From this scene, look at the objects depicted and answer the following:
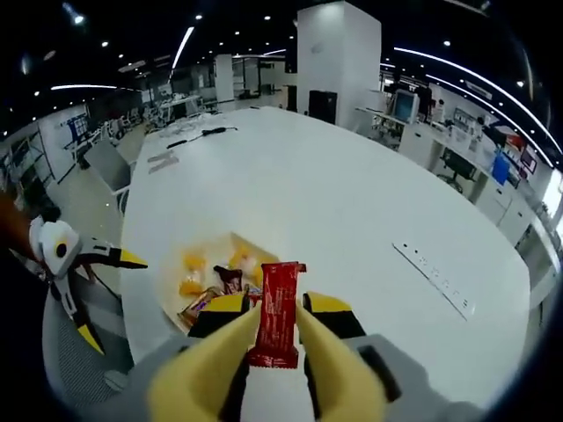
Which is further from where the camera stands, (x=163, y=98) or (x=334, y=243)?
(x=163, y=98)

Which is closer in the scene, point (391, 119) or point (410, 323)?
point (410, 323)

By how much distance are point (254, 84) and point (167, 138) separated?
5555mm

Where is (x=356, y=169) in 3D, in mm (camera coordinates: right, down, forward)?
(284, -160, 620)

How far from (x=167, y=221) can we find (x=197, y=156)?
15.85 inches

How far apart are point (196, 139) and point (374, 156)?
0.918m

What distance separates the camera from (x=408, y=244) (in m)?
0.358

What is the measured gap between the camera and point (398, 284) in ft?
0.946

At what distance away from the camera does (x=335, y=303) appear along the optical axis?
0.091 m

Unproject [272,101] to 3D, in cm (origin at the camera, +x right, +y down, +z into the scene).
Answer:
(-18.8, -337.5, 487.7)

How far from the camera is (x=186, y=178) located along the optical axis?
0.574 meters

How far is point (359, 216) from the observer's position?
0.434 metres

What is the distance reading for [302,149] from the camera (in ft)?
2.423

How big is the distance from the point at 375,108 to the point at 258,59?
4.876m

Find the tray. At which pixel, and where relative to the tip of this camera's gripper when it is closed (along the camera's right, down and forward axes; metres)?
(230, 243), offset (-0.105, 0.005, 0.225)

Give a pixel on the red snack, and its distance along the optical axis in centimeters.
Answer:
(274, 314), 11.3 centimeters

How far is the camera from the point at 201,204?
468mm

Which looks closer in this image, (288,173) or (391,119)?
(288,173)

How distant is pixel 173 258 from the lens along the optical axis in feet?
1.108
